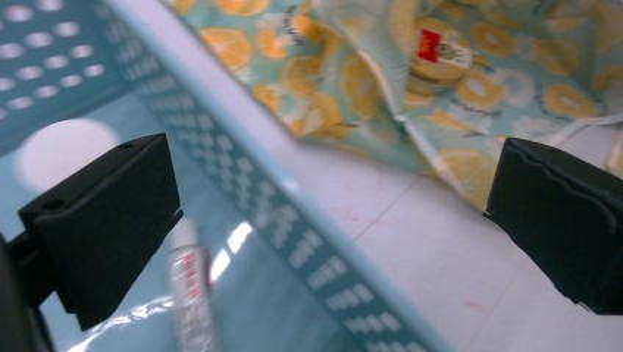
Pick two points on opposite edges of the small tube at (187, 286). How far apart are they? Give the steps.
True size ~ 1.8 cm
Opposite edges: (172, 288), (208, 284)
Apparent size = sqrt((208 - 172)**2 + (288 - 284)**2) = 36 px
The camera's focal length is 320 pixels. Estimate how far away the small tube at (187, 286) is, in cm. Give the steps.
Distance = focal length * true size / apparent size = 320 * 1.8 / 36 = 16.0 cm
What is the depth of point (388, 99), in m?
0.21
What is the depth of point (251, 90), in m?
0.24
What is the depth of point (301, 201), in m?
0.13
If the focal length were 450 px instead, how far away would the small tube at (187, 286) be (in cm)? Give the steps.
Distance = focal length * true size / apparent size = 450 * 1.8 / 36 = 22.5 cm
